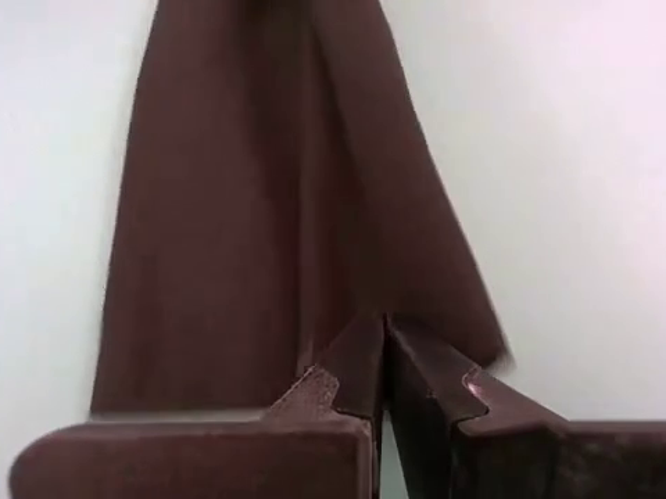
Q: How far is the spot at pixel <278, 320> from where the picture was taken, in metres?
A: 0.143 metres
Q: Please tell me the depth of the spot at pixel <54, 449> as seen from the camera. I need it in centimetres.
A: 3.6 centimetres
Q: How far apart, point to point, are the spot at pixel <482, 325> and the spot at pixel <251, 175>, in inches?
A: 3.7 inches
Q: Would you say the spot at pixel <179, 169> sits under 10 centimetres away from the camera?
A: no
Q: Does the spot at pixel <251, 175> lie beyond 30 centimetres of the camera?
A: no
